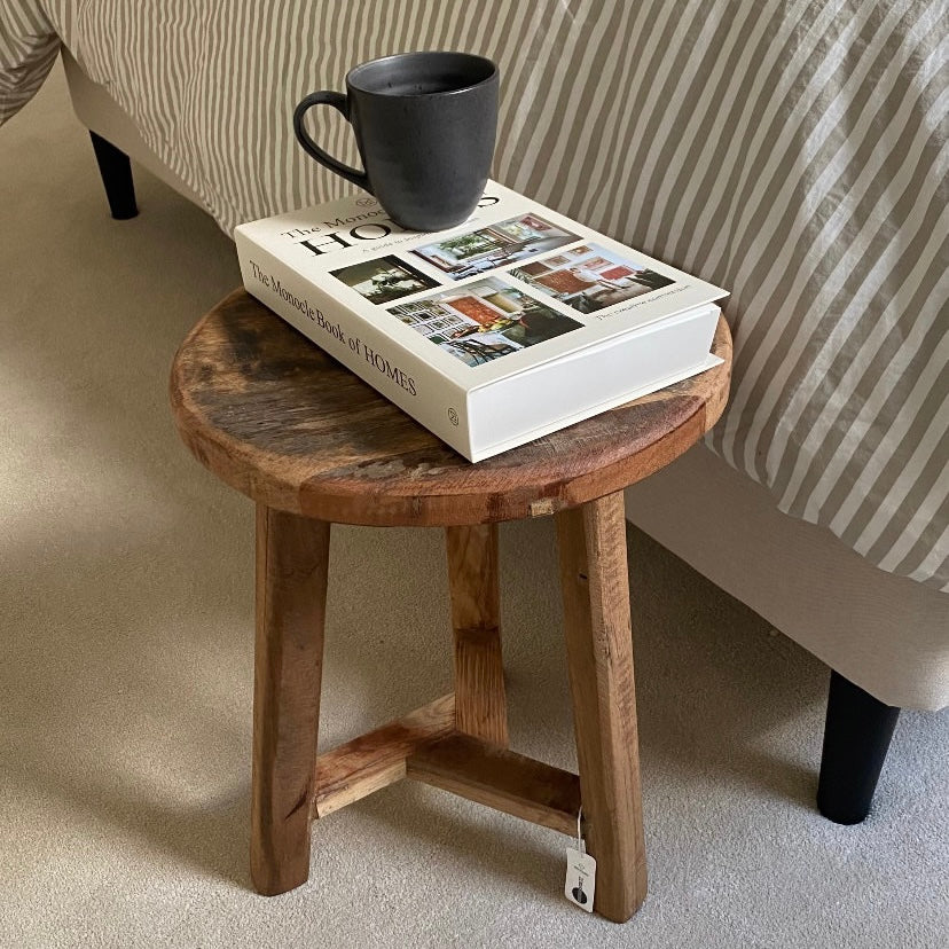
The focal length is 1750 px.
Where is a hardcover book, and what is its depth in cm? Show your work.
Position in the image: (483, 313)
Endpoints: (242, 272), (716, 361)
Apparent size = √((716 − 242)² + (361 − 272)²) = 482 px
True size ≈ 30.5 cm
Depth = focal length × true size / apparent size = 1750 × 30.5 / 482 = 110.7 cm
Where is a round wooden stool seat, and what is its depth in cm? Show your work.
Position in the image: (386, 451)
Endpoints: (175, 409), (693, 441)
Apparent size = √((693 − 175)² + (441 − 409)²) = 519 px
True size ≈ 31.7 cm
Depth = focal length × true size / apparent size = 1750 × 31.7 / 519 = 106.9 cm
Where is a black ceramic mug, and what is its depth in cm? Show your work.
Position in the image: (417, 134)
Endpoints: (312, 93), (486, 178)
Apparent size = √((486 − 312)² + (178 − 93)²) = 194 px
True size ≈ 12.8 cm
Depth = focal length × true size / apparent size = 1750 × 12.8 / 194 = 115.5 cm
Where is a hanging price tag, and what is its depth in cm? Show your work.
Position in the image: (580, 872)
Endpoints: (580, 812), (582, 909)
Apparent size = √((582 − 580)² + (909 − 812)²) = 97 px
True size ≈ 7.3 cm
Depth = focal length × true size / apparent size = 1750 × 7.3 / 97 = 131.7 cm
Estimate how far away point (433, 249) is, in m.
1.173
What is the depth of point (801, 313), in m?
1.161
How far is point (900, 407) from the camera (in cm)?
113.3
